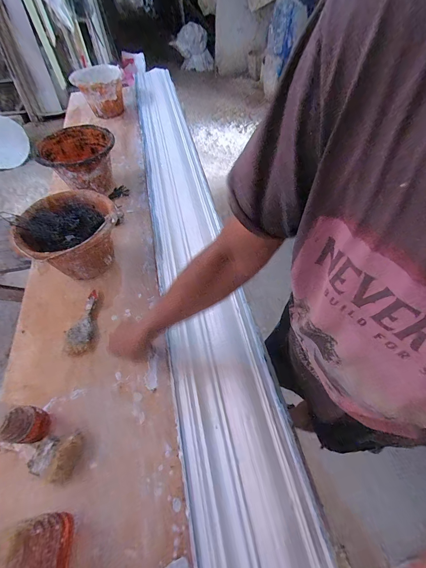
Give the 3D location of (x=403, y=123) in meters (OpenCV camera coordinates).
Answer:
(0.118, -0.099, 0.160)

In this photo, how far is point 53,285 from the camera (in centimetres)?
73.5

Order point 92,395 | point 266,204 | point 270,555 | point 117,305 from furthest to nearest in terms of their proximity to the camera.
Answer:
1. point 117,305
2. point 92,395
3. point 270,555
4. point 266,204

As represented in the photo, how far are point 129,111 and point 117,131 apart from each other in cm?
12.1

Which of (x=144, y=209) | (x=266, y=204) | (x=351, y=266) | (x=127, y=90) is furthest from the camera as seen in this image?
(x=127, y=90)

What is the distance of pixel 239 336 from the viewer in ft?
1.85

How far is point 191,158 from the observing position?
1000 mm

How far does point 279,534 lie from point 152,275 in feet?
2.00

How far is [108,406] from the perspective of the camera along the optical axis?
0.56 m

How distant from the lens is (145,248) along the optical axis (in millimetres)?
804

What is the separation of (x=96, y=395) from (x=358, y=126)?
2.101ft

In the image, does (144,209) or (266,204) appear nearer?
(266,204)

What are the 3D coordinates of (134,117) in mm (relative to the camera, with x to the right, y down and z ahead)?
(-449, -948, 1473)

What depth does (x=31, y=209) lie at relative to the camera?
2.219 ft

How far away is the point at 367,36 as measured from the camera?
152 millimetres

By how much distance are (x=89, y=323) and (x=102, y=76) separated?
1.32 meters

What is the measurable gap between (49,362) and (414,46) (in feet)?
2.46

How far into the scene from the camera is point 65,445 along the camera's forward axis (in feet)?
1.62

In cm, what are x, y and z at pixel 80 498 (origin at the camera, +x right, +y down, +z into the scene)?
(-23.7, 38.3, 46.1)

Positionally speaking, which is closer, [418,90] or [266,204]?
[418,90]

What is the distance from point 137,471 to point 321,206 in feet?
1.82

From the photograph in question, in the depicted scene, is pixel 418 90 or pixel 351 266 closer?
pixel 418 90

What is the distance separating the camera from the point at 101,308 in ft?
2.26
